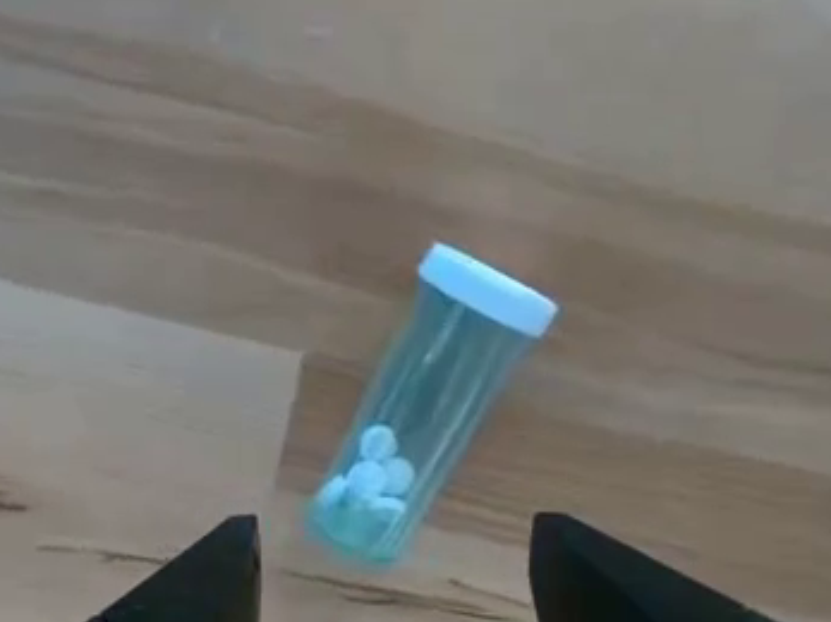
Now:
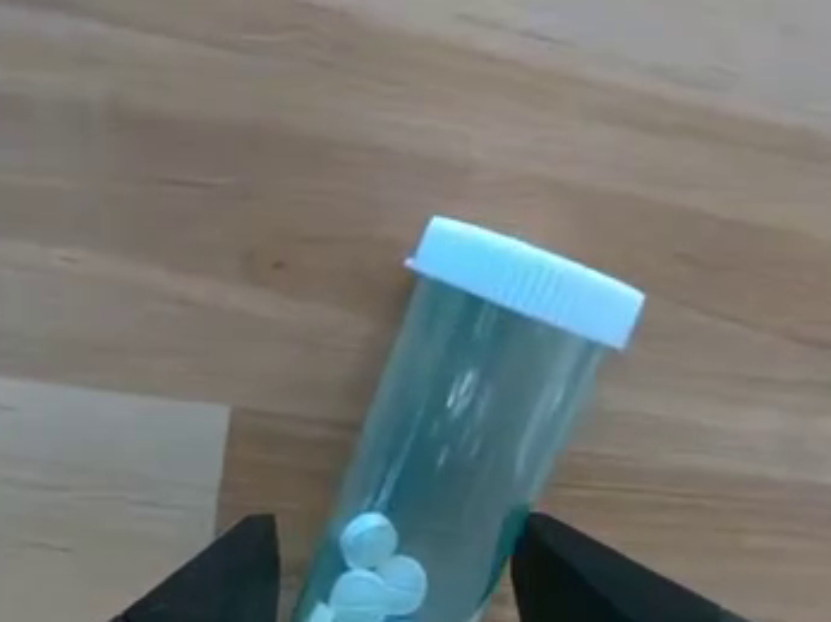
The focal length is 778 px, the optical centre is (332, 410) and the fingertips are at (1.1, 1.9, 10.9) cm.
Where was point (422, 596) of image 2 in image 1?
[408, 484]
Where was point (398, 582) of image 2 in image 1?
[394, 473]
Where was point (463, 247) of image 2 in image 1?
[443, 262]
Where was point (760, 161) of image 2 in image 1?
[668, 218]
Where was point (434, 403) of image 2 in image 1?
[420, 356]
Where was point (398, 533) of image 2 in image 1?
[396, 440]
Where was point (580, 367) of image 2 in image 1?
[509, 349]
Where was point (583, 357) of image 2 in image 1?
[512, 343]
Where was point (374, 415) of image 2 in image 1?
[383, 366]
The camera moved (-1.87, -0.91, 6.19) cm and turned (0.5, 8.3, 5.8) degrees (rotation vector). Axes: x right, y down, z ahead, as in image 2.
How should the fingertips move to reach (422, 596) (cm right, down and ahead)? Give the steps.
Same point in image 1: (408, 484)
Lens distortion: small
Without the rotation = (408, 484) rotated by (-0.5, -8.3, -5.8) degrees = (303, 488)
Parallax in x = 303 − 422 = -119 px
Pixels from centre = 303 − 332 = -29 px
Depth = (focal length × move right − pixels from centre × move ahead) / parallax = (778 × (-1.87) − (-29) × 6.19) / (-119) = (-1454.86 − (-179.51)) / (-119) = -1275.35 / (-119) = 10.7 cm
Right of the camera = (x − centre x) × depth / focal length = (422 − 332) × 10.7 / 778 = 1.2 cm
Down from the camera = (y − centre y) × depth / focal length = (596 − 410) × 10.7 / 778 = 2.6 cm
Offset = (right, down, depth) − fingertips = (1.2, 2.6, 10.7) − (1.1, 1.9, 10.9) = (0.1, 0.7, -0.2) cm
Between the fingers? yes
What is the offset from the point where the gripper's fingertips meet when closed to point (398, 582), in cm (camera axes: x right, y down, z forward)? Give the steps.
Same point in image 1: (394, 473)
Lens distortion: small
Without the rotation = (394, 473) rotated by (-0.5, -8.3, -5.8) degrees = (288, 479)
Parallax in x = 288 − 398 = -110 px
Pixels from centre = 288 − 332 = -44 px
Depth = (focal length × move right − pixels from centre × move ahead) / parallax = (778 × (-1.87) − (-44) × 6.19) / (-110) = (-1454.86 − (-272.36)) / (-110) = -1182.5 / (-110) = 10.8 cm
Right of the camera = (x − centre x) × depth / focal length = (398 − 332) × 10.8 / 778 = 0.9 cm
Down from the camera = (y − centre y) × depth / focal length = (582 − 410) × 10.8 / 778 = 2.4 cm
Offset = (right, down, depth) − fingertips = (0.9, 2.4, 10.8) − (1.1, 1.9, 10.9) = (-0.2, 0.5, -0.1) cm
Between the fingers? yes
